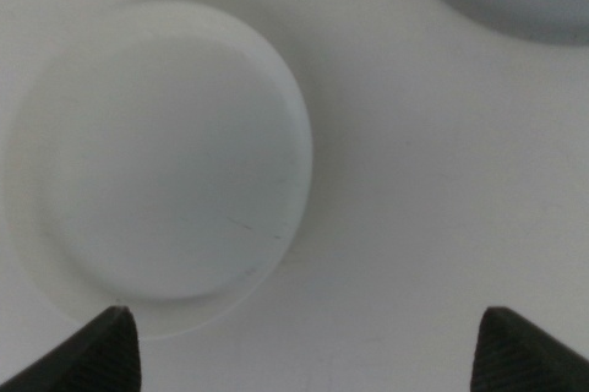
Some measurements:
Is the pixel column number of the white bowl located at (159, 167) higher than that of the image's centre column? -> no
If you stood opposite the camera facing the lens, which side is the white bowl located at (159, 167) on, left or right? -> right
